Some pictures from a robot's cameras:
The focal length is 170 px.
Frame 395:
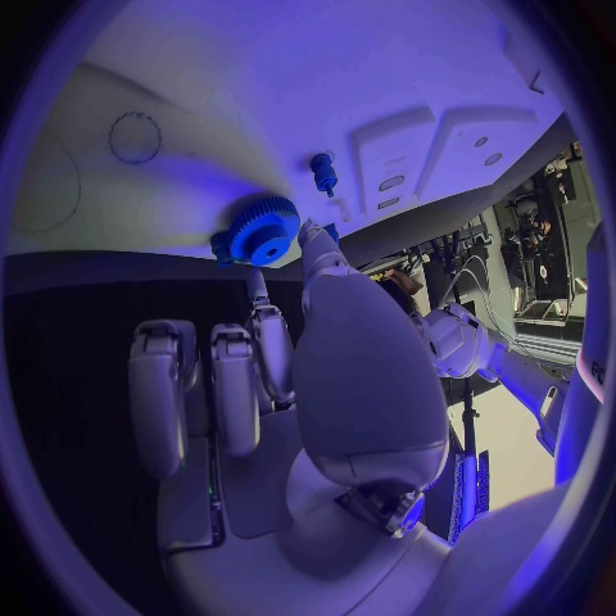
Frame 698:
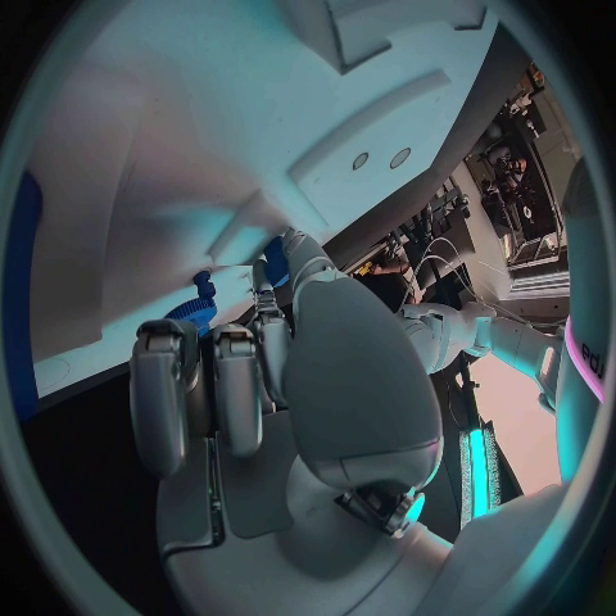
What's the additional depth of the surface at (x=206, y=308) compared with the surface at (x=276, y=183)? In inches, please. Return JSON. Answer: {"result_in": 2.4}
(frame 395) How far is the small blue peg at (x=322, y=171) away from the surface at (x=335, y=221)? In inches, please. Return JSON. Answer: {"result_in": 4.1}
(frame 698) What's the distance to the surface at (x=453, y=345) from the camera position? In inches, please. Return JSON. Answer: {"result_in": 10.1}
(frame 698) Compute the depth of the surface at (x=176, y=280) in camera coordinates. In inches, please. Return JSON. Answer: {"result_in": 4.0}
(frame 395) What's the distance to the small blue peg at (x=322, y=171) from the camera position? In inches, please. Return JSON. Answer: {"result_in": 3.6}
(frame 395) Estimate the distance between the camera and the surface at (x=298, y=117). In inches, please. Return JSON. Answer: {"result_in": 2.4}
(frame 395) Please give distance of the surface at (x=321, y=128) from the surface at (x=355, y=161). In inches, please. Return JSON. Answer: {"result_in": 1.5}
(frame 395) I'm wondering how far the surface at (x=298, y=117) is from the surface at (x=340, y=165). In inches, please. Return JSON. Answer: {"result_in": 1.9}
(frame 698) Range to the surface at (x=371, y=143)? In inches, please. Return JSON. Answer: {"result_in": 3.2}
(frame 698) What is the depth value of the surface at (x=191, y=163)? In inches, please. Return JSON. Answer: {"result_in": 1.8}
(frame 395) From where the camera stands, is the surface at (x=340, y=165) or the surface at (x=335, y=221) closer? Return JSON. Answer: {"result": "surface at (x=340, y=165)"}
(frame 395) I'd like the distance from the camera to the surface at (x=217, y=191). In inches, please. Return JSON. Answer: {"result_in": 3.5}
